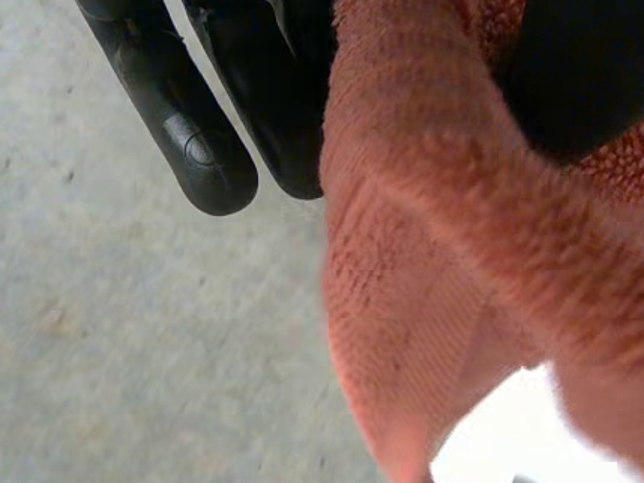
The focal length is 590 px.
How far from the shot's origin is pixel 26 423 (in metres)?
0.609

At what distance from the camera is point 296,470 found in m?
0.637

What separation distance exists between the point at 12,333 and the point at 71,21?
324 mm

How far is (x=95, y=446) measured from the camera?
61.5 cm

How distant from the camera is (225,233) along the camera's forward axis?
25.15 inches

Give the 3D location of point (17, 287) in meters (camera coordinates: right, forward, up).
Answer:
(-0.298, 0.613, -0.044)

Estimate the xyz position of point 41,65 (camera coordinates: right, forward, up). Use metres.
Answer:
(-0.288, 0.624, 0.183)

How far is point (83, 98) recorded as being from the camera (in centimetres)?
62.7

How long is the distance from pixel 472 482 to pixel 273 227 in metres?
0.318

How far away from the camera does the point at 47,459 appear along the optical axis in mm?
610

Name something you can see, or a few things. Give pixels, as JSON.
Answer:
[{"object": "orange towel", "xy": [527, 273]}]

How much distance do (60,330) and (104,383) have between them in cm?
6.8

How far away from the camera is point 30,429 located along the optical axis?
609mm

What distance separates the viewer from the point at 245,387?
0.635 meters

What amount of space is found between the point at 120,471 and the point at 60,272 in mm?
207
